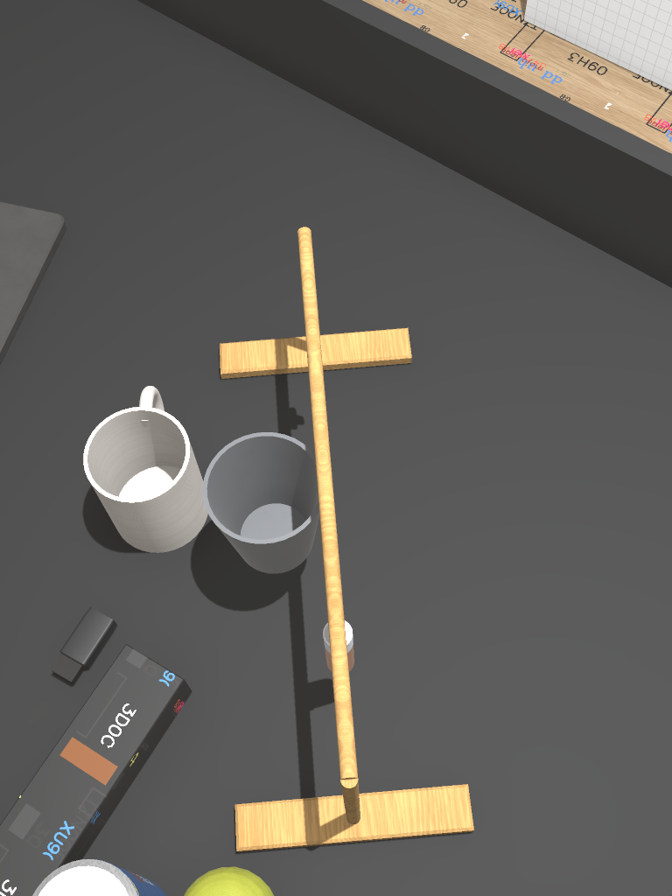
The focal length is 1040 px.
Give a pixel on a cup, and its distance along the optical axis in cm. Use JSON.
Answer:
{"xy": [265, 500], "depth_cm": 76.6}

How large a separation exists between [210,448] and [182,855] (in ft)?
1.015

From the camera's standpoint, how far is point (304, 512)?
759 mm

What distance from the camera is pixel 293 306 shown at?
2.970ft

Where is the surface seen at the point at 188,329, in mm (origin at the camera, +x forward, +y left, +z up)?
(898, 127, 102)

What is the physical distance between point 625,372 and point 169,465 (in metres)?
0.384

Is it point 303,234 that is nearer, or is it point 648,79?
point 303,234

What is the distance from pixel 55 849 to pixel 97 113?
680 millimetres

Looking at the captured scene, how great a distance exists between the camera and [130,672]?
28.60 inches

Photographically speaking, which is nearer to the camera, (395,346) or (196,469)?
(196,469)

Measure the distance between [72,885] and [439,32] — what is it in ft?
5.668

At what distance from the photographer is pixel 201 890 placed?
0.646 metres

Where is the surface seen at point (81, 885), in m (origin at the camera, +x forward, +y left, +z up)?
(0.586, 0.143, -0.247)

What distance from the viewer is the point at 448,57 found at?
870 mm

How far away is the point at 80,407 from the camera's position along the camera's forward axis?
0.866m

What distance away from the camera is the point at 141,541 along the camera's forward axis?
2.580ft

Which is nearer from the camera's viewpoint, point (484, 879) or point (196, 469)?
point (484, 879)

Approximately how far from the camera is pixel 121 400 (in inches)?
34.17

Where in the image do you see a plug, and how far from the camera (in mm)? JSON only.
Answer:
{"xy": [84, 645], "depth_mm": 759}
